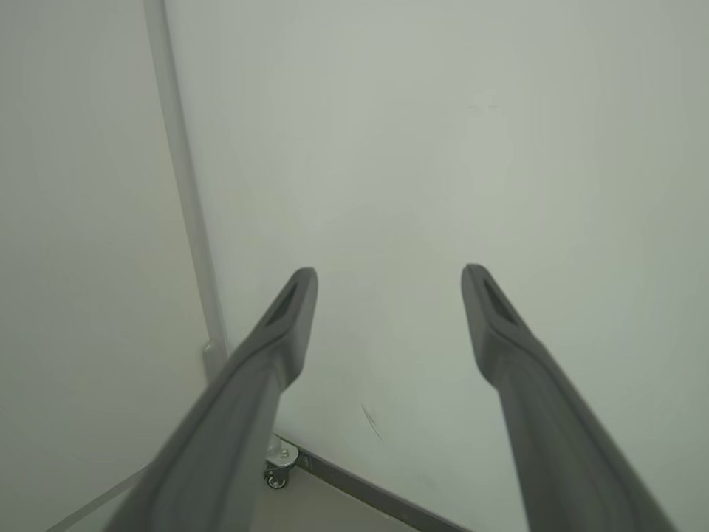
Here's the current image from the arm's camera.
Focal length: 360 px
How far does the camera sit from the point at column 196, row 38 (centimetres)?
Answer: 53.7 centimetres or so.
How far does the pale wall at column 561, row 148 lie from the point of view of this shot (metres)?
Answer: 0.304 metres from the camera.
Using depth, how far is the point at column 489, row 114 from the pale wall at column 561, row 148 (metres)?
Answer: About 0.071 metres apart.
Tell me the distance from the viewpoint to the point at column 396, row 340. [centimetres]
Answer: Maybe 47.7 centimetres.
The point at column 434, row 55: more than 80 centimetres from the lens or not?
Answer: nope
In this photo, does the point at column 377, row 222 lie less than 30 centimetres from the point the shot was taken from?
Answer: nope
